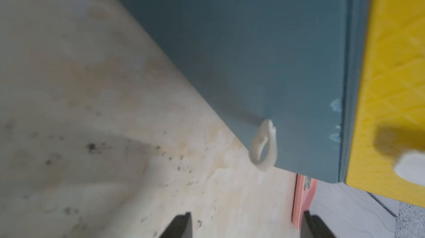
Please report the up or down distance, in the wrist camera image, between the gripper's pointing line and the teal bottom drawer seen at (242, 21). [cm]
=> 7.6 cm up.
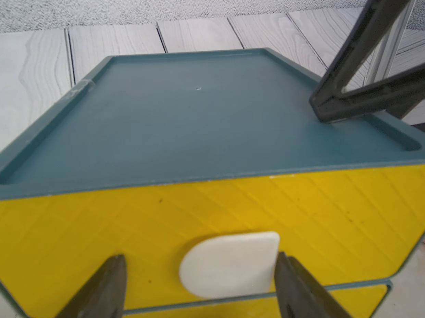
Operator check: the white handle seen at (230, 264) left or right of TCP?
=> Right.
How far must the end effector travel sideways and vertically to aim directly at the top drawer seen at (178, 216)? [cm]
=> 0.6 cm to the left, then 2.5 cm up.
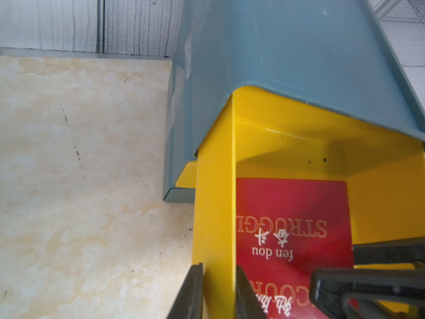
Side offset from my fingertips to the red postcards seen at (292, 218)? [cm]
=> 6.1 cm to the right.
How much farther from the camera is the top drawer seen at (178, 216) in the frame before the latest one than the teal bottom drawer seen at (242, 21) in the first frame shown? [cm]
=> 2.1 cm.
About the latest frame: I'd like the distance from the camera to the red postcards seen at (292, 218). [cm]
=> 13.3 cm.
